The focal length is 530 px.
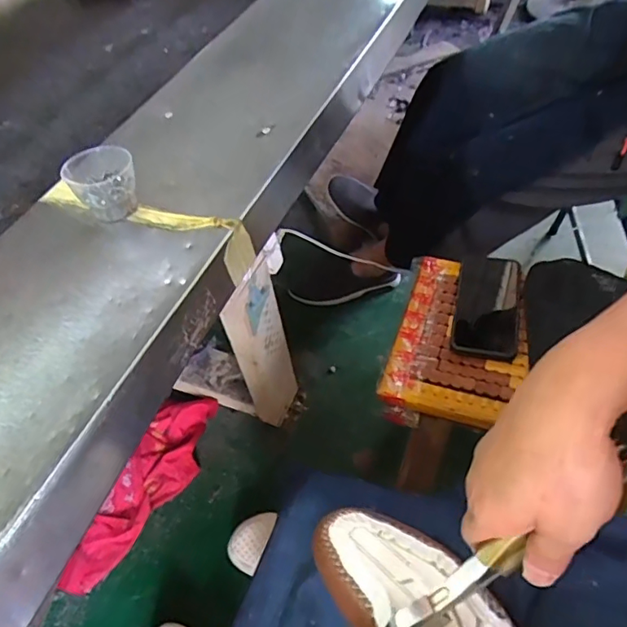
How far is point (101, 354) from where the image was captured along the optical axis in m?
0.411

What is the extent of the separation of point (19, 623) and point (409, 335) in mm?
500

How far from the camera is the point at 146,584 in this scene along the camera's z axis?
97.2 cm

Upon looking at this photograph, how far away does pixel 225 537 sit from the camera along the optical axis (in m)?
1.008

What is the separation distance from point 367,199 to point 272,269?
552 millimetres

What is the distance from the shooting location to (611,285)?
27.18 inches

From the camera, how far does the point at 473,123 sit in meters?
0.954

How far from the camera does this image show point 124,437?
1.286ft

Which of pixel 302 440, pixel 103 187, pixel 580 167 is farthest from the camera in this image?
pixel 302 440

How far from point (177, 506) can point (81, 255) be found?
712 mm

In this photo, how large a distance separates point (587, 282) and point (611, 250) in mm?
668

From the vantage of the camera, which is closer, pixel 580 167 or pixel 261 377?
pixel 580 167

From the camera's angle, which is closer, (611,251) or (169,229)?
(169,229)

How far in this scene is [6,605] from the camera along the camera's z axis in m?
0.324

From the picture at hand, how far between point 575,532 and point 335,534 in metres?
0.190

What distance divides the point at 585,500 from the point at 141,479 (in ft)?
3.157

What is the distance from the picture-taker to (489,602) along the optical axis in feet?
1.240

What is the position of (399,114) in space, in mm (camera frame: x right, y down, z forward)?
(287, -664, 1758)

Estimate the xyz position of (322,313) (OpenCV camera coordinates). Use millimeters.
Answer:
(24, 1, 1329)

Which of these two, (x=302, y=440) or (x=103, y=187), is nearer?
(x=103, y=187)

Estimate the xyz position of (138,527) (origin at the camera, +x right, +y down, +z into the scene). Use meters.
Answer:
(-0.340, 0.417, 1.027)

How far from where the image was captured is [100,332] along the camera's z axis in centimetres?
42.5

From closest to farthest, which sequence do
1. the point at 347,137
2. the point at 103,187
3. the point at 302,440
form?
1. the point at 103,187
2. the point at 302,440
3. the point at 347,137
